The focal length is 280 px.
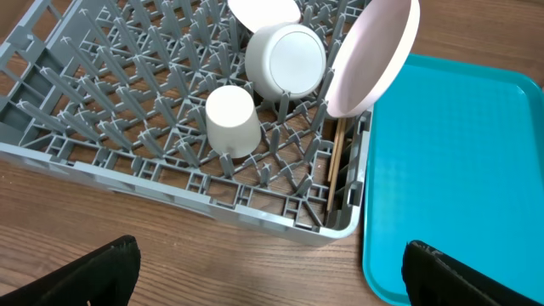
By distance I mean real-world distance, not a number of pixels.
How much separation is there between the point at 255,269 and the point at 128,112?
30.5 centimetres

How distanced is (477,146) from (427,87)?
0.418ft

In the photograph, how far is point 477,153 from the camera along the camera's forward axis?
0.450 metres

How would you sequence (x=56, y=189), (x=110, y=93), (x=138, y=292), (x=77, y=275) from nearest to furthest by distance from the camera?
(x=77, y=275) < (x=138, y=292) < (x=56, y=189) < (x=110, y=93)

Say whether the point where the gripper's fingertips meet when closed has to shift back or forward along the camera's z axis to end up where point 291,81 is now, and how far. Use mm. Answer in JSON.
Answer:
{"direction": "forward", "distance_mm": 274}

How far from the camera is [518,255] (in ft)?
1.313

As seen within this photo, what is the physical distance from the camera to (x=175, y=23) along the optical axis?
1.460 feet

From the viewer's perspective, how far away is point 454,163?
0.442 m

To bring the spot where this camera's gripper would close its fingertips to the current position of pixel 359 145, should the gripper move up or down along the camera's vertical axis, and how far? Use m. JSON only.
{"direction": "up", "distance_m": 0.044}

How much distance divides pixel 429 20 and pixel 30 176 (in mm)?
744

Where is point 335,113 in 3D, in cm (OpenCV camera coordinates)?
(8.7, -5.7, 38.8)

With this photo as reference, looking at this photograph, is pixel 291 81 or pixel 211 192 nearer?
pixel 291 81

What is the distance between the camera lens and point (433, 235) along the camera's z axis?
0.402 meters

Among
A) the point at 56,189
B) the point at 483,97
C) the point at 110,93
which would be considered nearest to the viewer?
the point at 56,189

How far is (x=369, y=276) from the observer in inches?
14.67

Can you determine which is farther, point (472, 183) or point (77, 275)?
point (472, 183)

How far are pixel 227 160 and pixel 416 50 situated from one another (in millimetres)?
426

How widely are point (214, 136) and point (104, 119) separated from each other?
0.209 metres

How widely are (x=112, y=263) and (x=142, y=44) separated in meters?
0.479

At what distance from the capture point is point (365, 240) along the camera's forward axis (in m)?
0.388

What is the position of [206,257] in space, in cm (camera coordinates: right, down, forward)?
(-9.2, 14.2, 37.8)

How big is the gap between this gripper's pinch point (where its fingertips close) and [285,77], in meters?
0.302

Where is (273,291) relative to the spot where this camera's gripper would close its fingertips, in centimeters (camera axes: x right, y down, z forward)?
(0.1, 15.1, 27.4)

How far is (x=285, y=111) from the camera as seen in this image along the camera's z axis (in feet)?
1.333

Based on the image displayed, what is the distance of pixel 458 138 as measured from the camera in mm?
458

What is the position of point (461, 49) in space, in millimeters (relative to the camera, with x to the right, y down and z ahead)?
(363, -200, 525)

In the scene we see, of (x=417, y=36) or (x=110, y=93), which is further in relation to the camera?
(x=417, y=36)
